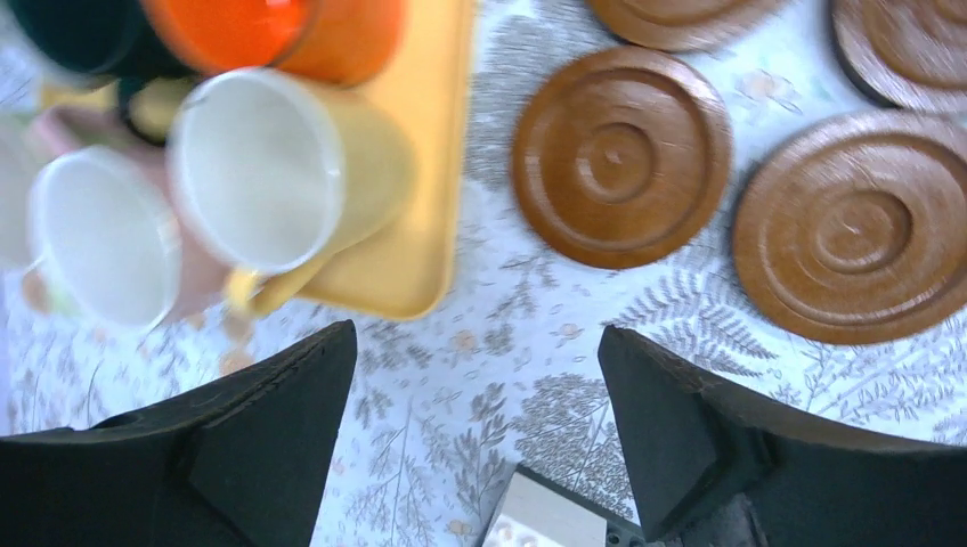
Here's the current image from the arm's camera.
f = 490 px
quick check: the coaster at (x=623, y=143) to the left of gripper?
A. Yes
B. No
B
Moving left or right — which one takes the gripper away from the yellow cup?
A. left
B. right
B
For a robot that picked up the yellow tray at (x=388, y=278), which way would it carry it to reach the coaster at (x=623, y=143), left or right in the frame?
A. left
B. right
B
Picture-wise, is the coaster at (x=623, y=143) up or down from the yellow tray at (x=388, y=278)?
A. up
B. down
A
The yellow cup doesn't move. Which direction in the frame, up or down, does the yellow tray at (x=388, y=278) have to travel to reach it?
A. down
B. up
B
